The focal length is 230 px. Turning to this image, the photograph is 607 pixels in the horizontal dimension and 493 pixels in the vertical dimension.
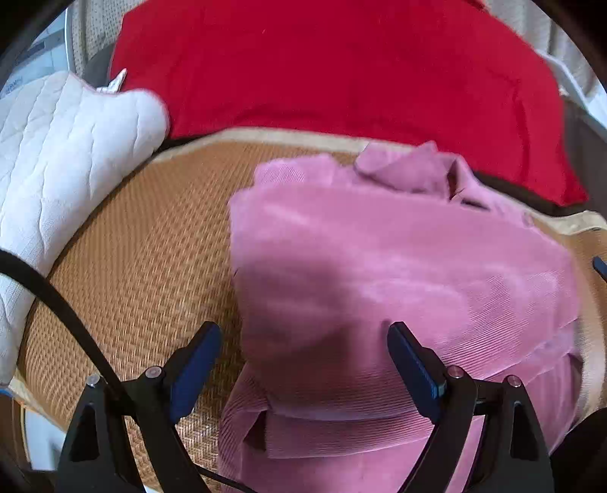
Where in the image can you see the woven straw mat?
(144, 258)

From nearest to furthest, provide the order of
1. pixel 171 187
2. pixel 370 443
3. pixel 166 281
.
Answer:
pixel 370 443
pixel 166 281
pixel 171 187

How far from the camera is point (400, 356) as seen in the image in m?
0.098

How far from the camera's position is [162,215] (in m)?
0.239

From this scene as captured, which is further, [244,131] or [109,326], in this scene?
[244,131]

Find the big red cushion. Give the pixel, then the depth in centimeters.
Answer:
(334, 68), 33.0 centimeters

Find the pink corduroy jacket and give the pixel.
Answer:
(398,265)

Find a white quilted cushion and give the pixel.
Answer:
[65,159]

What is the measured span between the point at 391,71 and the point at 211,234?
0.457m

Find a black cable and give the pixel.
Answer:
[56, 303]

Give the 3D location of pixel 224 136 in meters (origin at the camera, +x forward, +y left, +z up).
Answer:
(0.364, 0.144, 0.226)

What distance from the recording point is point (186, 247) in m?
0.210

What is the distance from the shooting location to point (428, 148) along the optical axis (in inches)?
10.40

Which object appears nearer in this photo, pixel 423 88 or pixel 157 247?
pixel 157 247

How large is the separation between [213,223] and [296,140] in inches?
8.60

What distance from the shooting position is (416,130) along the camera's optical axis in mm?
360

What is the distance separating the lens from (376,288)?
14.5 cm

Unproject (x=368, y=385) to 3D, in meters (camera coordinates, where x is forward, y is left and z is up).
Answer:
(0.106, -0.035, -0.067)

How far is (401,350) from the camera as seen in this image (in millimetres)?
99

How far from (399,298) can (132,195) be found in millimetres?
371

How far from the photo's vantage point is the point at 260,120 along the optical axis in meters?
0.364

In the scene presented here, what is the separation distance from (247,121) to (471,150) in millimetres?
463
